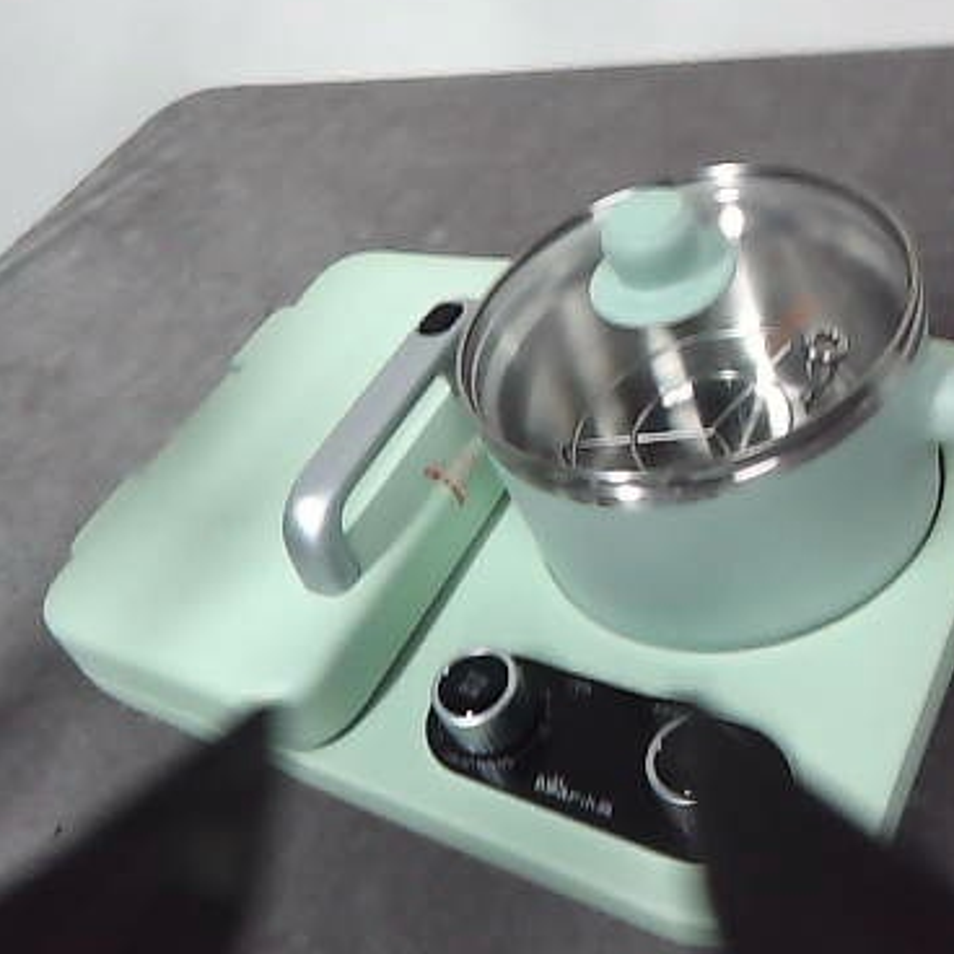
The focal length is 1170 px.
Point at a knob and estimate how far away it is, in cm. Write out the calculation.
Pixel: (486, 706)
Edge pixels: (459, 660), (509, 747)
Apparent size = sqrt((509 - 459)^2 + (747 - 660)^2) = 100 px
Real size ≈ 3.6 cm
Distance = focal length * real size / apparent size = 1170 * 3.6 / 100 = 42.1 cm
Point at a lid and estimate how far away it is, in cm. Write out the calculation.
Pixel: (711, 327)
Edge pixels: (473, 406), (913, 259)
Apparent size = sqrt((913 - 473)^2 + (406 - 259)^2) = 464 px
Real size ≈ 15.2 cm
Distance = focal length * real size / apparent size = 1170 * 15.2 / 464 = 38.3 cm
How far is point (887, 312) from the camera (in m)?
0.362
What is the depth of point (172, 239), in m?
0.899
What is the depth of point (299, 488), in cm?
43.8
